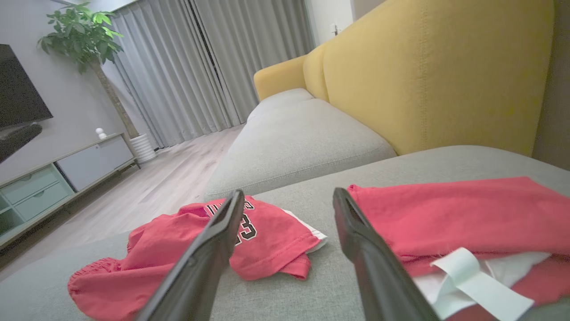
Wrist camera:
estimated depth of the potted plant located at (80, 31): 238.0 centimeters
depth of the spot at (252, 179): 58.7 centimeters
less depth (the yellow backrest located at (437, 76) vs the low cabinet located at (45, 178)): the yellow backrest
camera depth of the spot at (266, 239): 23.0 centimeters
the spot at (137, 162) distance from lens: 278.6 centimeters
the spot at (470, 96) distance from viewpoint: 44.9 centimeters
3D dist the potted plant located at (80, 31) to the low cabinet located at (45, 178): 187.5 centimeters
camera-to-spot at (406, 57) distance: 46.8 centimeters
